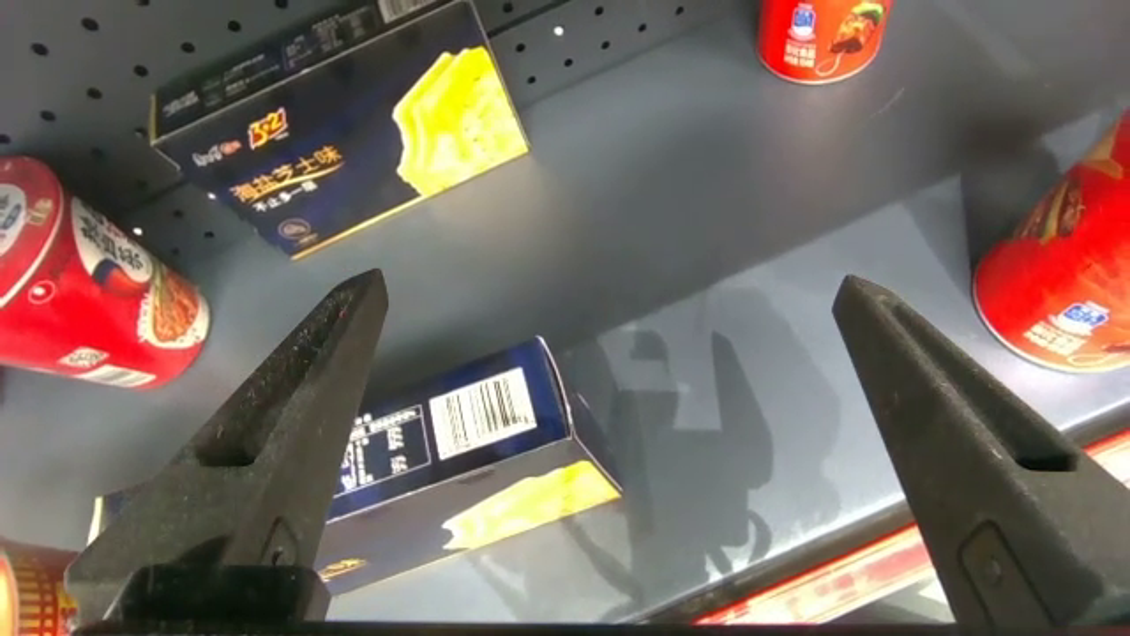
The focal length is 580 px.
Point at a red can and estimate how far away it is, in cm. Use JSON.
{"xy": [821, 34], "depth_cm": 28.9}
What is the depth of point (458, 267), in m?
0.321
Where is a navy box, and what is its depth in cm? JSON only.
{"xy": [350, 115], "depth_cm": 28.3}
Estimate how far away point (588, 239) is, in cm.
31.1
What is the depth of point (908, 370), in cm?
9.8
